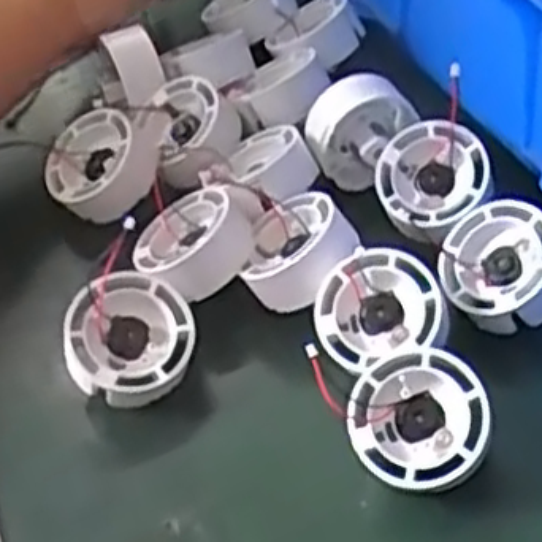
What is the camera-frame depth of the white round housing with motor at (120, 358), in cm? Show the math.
Edges: (129, 270), (129, 408)
Physical size parallel to the image plane ≈ 6.0 cm
Size in the image = 408 − 270 = 138 px
Focal length ≈ 1030 px
Depth = focal length × physical size / size in the image = 1030 × 6.0 / 138 = 44.8 cm
